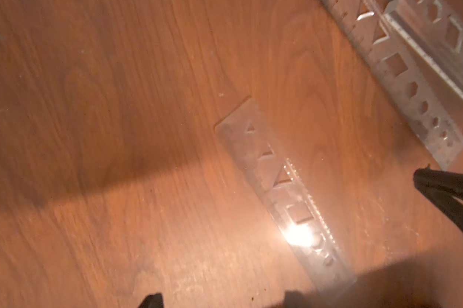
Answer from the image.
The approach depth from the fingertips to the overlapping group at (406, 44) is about 13.7 cm.
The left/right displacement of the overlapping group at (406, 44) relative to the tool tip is 13.4 cm to the right.
